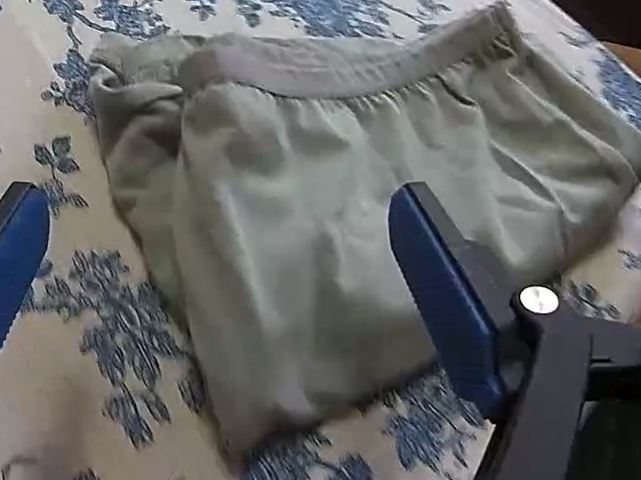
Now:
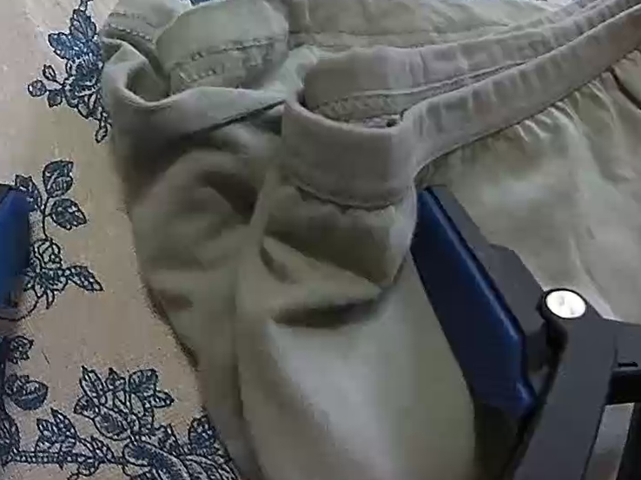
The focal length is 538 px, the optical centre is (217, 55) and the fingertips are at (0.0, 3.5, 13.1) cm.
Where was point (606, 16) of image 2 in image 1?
[434, 41]
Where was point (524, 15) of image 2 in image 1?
[376, 48]
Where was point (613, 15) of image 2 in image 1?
[438, 40]
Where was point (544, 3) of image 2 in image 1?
[397, 40]
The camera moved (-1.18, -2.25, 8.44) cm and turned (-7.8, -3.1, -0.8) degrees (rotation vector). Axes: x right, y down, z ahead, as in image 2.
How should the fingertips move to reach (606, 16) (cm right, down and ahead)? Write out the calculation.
Match in image 1: (434, 41)
Lens distortion: too large to triangulate
Depth by eye ≈ 14.1 cm
Right of the camera ≈ 12.7 cm
Down from the camera ≈ -1.3 cm
From the fingertips = (right, down, depth) - fingertips = (12.7, -1.3, 14.1) - (0.0, 3.5, 13.1) = (12.7, -4.8, 1.0) cm
Is that point where the fingertips would close? no
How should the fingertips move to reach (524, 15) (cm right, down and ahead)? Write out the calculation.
Match in image 1: (376, 48)
Lens distortion: too large to triangulate
Depth by eye ≈ 15.3 cm
Right of the camera ≈ 9.9 cm
Down from the camera ≈ -1.3 cm
From the fingertips = (right, down, depth) - fingertips = (9.9, -1.3, 15.3) - (0.0, 3.5, 13.1) = (9.9, -4.8, 2.2) cm
Is that point where the fingertips would close? no
